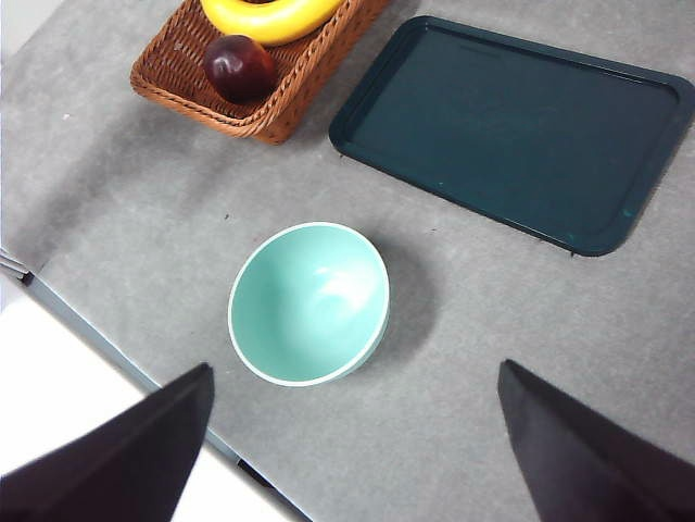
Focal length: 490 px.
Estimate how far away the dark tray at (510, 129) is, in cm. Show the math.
Actual size ≈ 27.0 cm
Edge pixels: (375, 59), (659, 179)
Size in the image = √((659 - 375)² + (179 - 59)²) = 308 px
Distance from the camera = focal length · actual size / size in the image = 490 · 27.0 / 308 = 43.0 cm
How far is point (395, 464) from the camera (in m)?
0.333
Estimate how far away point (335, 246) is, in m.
0.375
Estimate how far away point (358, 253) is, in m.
0.366
